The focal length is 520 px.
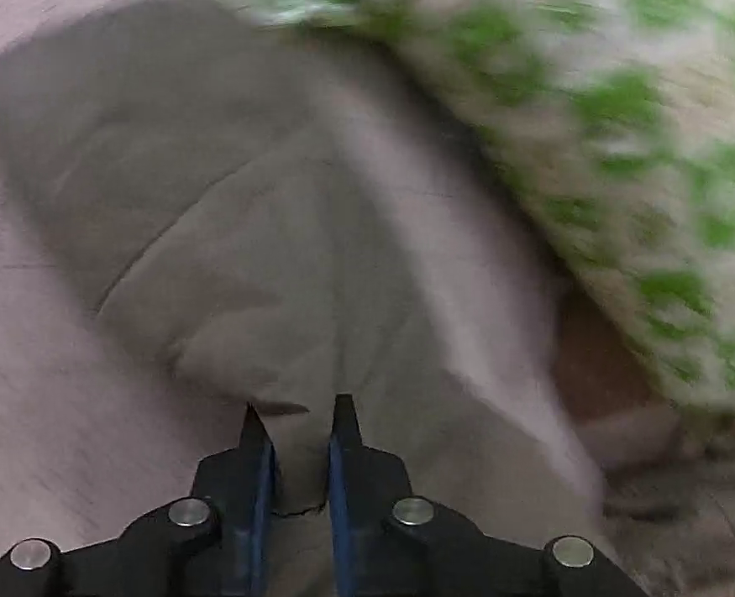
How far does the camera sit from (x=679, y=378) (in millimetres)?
226

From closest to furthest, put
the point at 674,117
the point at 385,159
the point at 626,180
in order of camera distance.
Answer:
the point at 674,117
the point at 626,180
the point at 385,159

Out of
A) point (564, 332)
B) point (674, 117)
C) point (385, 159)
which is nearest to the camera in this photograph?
point (674, 117)

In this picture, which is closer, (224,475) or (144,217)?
(224,475)

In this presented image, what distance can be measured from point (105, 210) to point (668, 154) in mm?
192

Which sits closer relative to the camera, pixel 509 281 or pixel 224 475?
pixel 224 475

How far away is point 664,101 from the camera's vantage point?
15.5cm

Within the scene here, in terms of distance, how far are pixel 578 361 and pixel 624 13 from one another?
0.270 meters

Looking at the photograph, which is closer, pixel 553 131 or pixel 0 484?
pixel 0 484

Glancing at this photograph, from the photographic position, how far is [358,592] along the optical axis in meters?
0.068

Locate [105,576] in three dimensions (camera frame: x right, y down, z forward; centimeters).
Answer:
(-3.8, 4.3, 6.3)

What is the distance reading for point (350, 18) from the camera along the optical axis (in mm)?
203

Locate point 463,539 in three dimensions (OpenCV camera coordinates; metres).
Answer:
(0.016, 0.038, 0.075)

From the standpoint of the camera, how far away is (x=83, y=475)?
13.6cm

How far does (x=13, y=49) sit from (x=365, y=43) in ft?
0.598

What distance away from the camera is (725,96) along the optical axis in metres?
0.147

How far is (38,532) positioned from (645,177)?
0.790ft

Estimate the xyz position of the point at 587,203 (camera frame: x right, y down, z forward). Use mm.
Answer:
(91, -38, 197)

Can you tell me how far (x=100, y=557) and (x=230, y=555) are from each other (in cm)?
2.1

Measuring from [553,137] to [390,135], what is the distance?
0.321 ft

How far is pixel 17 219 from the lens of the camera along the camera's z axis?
0.446 ft

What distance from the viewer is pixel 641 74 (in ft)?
0.501

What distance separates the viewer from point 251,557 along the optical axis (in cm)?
7.2
